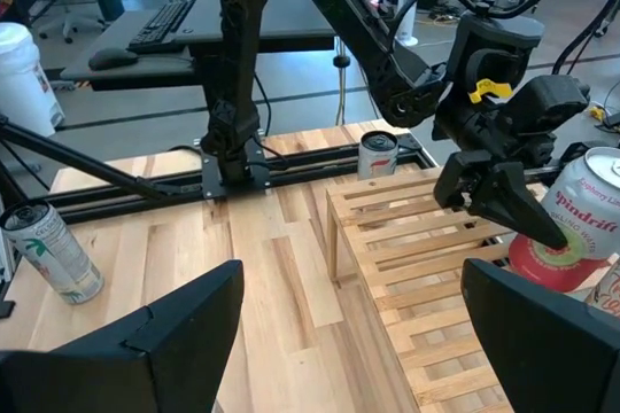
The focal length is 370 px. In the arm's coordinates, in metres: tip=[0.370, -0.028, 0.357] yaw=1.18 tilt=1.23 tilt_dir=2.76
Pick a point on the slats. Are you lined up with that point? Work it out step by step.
Slats: pixel (454, 260)
Going straight down, the gripper lands: below the picture
Gap right in the picture ≈ 0.115 m
Gap up in the picture ≈ 0.173 m
Picture right, in the arm's axes = (cos(yaw), sin(yaw)) = (cos(1.18), sin(1.18)) = (0.381, 0.925)
Picture up, in the arm's axes = (-sin(yaw), cos(yaw)) = (-0.925, 0.381)
Move = gap right · picture right + gap up · picture up = 0.115 · (0.381, 0.925) + 0.173 · (-0.925, 0.381) = (-0.116, 0.172) m
Target = tip + move = (0.370, -0.028) + (-0.116, 0.172) = (0.254, 0.144) m
Length of the move = √((-0.116)² + 0.172²) = 0.207 m
Lined up (within 0.02 m)? 0.207 ≥ 0.02, so no
